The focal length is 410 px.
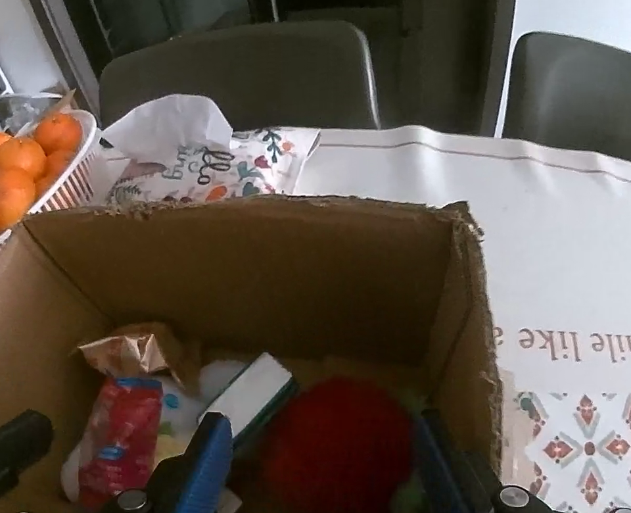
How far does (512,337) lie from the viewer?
0.270 metres

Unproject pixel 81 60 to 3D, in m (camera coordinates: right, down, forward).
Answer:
(-0.899, -0.800, 1.264)

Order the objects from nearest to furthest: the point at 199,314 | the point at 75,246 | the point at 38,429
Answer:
the point at 38,429, the point at 75,246, the point at 199,314

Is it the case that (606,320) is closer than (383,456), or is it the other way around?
(383,456)

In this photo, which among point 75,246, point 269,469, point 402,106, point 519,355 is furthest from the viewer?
point 402,106

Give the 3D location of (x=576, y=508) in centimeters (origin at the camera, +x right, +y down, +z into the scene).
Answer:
(17.2, 15.6, 18.5)

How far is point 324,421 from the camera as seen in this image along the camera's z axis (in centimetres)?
17.8

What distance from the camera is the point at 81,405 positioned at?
23.0 cm

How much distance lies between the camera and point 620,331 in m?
0.258

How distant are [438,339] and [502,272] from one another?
150 millimetres

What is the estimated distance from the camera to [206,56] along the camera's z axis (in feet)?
1.433

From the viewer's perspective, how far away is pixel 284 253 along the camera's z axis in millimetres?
179

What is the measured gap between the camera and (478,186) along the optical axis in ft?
1.219

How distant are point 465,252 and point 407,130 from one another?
325 millimetres

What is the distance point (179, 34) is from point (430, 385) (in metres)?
1.470

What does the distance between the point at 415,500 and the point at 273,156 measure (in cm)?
29.1

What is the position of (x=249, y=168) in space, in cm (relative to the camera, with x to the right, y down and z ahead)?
(-5.4, -7.4, 32.9)

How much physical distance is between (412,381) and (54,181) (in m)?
0.375

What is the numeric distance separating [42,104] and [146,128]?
136.7cm

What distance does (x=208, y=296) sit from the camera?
217 mm

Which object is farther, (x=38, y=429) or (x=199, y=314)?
(x=199, y=314)

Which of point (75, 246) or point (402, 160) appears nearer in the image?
point (75, 246)

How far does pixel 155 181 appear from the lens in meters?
0.337
